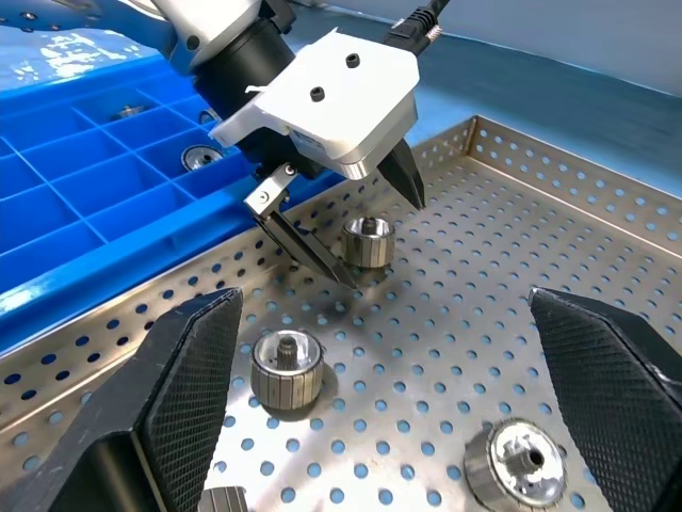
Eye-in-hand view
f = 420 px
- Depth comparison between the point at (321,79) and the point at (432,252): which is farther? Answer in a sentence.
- Checking the point at (321,79) against the point at (432,252), the farther from the camera turns out to be the point at (432,252).
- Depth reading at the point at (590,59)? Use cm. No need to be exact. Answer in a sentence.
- From the viewpoint of this photo, the point at (590,59) is 57 centimeters away.
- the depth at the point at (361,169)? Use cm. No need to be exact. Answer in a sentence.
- As far as I can tell, the point at (361,169) is 18 centimeters from the camera.
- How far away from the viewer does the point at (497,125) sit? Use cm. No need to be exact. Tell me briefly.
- The depth at the point at (497,125) is 36 centimeters.
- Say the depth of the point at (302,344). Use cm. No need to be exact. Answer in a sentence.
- Seen from the camera, the point at (302,344) lies at a depth of 21 centimeters.
